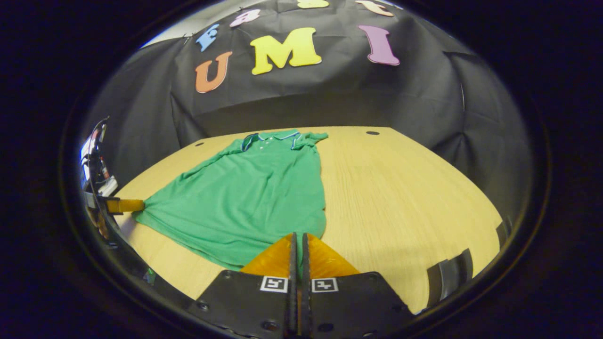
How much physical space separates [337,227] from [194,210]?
0.780ft

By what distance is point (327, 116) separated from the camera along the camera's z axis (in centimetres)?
64.9

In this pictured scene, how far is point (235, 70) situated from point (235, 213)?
84.3 centimetres

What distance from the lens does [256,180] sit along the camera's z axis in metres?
0.289

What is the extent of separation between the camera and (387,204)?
19.7 centimetres

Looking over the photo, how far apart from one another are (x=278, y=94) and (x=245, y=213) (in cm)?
63.3

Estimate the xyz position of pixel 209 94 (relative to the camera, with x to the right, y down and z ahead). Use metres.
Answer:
(-0.553, -0.542, 0.654)

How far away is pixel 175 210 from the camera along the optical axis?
0.205 meters

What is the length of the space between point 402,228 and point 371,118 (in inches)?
24.58

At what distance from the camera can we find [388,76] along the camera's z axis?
1.475ft

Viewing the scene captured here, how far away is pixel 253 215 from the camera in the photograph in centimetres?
20.7

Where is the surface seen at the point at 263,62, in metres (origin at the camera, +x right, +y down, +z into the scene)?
(-0.195, -0.641, 0.540)

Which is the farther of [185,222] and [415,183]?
[415,183]

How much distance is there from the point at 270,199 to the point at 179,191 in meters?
0.241

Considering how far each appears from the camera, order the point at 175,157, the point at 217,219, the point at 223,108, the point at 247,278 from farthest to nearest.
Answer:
1. the point at 223,108
2. the point at 175,157
3. the point at 217,219
4. the point at 247,278

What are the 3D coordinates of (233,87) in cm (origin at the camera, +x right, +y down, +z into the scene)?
(-37.0, -53.0, 62.2)

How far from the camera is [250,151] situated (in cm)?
43.8

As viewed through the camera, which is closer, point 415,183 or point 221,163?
point 415,183

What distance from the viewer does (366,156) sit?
1.160 ft

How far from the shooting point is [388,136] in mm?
491

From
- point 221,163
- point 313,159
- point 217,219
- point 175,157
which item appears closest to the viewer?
point 217,219

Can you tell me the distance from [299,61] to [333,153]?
55.4cm
